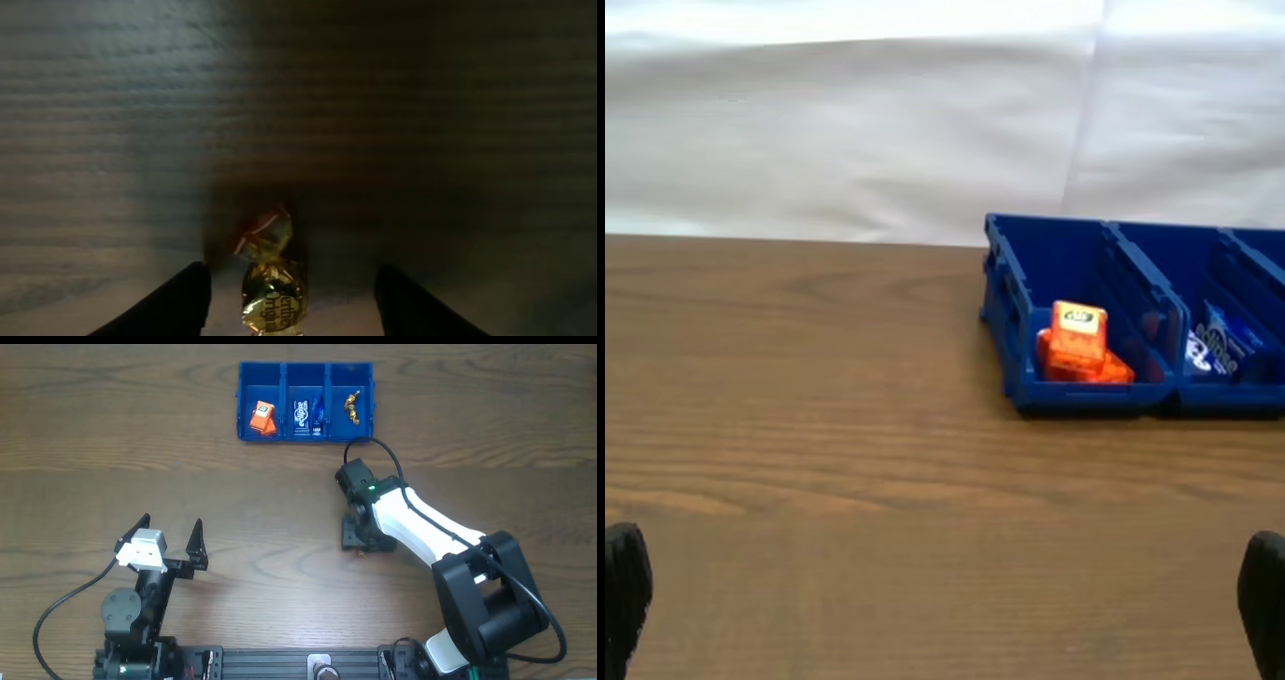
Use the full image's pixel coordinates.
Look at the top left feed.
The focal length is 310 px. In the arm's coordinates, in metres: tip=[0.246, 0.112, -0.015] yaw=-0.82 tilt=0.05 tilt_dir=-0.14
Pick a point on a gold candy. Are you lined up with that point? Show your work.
Gold candy: pixel (270, 278)
Spot straight below the gripper: (297, 264)
Error right in the image ≈ -0.007 m
Error up in the image ≈ 0.005 m (measured in the arm's xy plane; from this camera angle, the point appears below the landing spot)
Image right, in the arm's axes = (cos(yaw), sin(yaw)) = (cos(-0.82), sin(-0.82)) = (0.682, -0.731)
Image up, in the arm's axes = (-sin(yaw), cos(yaw)) = (0.731, 0.682)
Move = error right × image right + error up × image up = -0.007 × (0.682, -0.731) + 0.005 × (0.731, 0.682) = (-0.001, 0.009) m
New position = tip + move = (0.246, 0.112) + (-0.001, 0.009) = (0.245, 0.121) m
Length of the move = √((-0.001)² + 0.009²) = 0.009 m
Lined up (within 0.02 m)? 0.009 < 0.02, so yes
